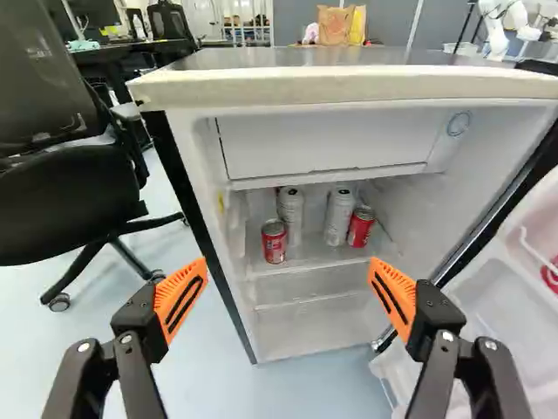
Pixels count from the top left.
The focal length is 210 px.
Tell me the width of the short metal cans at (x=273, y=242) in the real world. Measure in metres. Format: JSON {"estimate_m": 0.055}
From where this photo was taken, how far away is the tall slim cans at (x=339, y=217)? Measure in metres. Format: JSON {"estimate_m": 0.488}
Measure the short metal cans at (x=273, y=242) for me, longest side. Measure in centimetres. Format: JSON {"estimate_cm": 11.1}
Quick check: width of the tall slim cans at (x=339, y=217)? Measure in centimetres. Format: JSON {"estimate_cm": 5.3}
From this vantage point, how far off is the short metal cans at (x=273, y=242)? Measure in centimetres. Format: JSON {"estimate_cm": 46.1}
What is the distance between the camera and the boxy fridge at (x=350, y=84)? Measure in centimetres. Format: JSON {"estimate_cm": 17.8}
